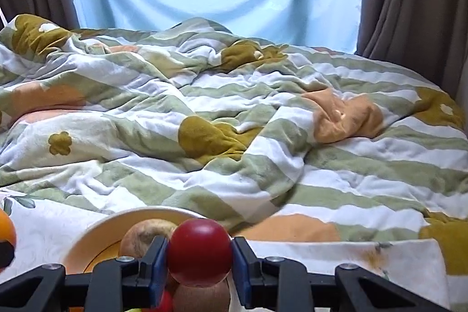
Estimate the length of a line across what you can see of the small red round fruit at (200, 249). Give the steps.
True size ≈ 2.6 cm
Edge pixels: (200, 219), (200, 286)
Size in the image = 286 - 219 = 67 px
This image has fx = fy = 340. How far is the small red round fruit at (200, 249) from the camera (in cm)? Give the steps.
Depth = focal length * true size / size in the image = 340 * 2.6 / 67 = 13.2 cm
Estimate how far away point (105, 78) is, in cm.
89.2
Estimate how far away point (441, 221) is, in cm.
50.8
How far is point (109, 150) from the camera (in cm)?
75.2
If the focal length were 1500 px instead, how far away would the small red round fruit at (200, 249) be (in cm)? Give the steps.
Depth = focal length * true size / size in the image = 1500 * 2.6 / 67 = 58.2 cm
